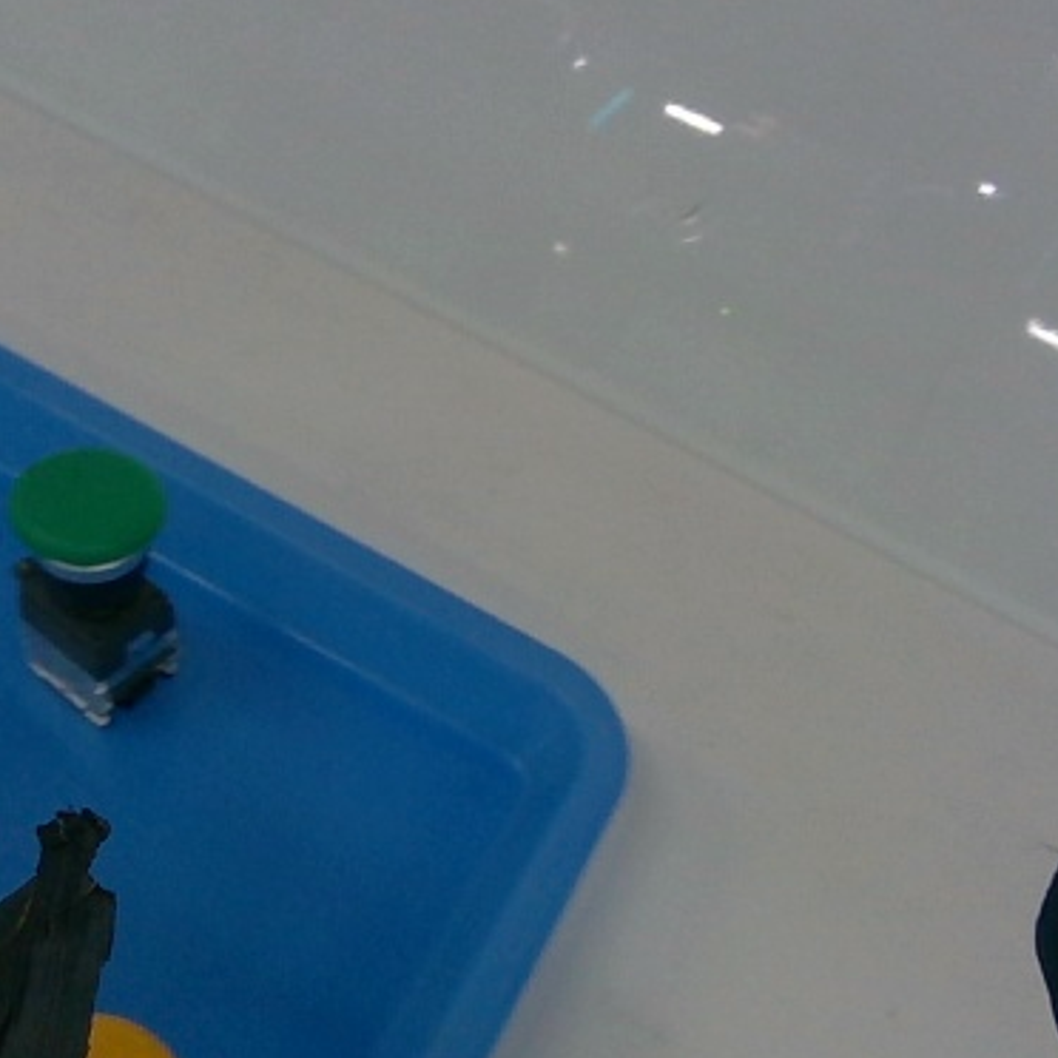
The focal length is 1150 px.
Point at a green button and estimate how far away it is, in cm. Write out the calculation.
Location: (89, 507)
Endpoints: (9, 507), (166, 507)
Apparent size = 166 - 9 = 157 px
True size: about 3.6 cm
Depth = focal length * true size / apparent size = 1150 * 3.6 / 157 = 26.4 cm
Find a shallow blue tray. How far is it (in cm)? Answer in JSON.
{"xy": [359, 806], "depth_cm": 32.7}
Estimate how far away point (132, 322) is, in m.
0.44
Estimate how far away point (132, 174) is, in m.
0.50
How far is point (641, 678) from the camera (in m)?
0.38
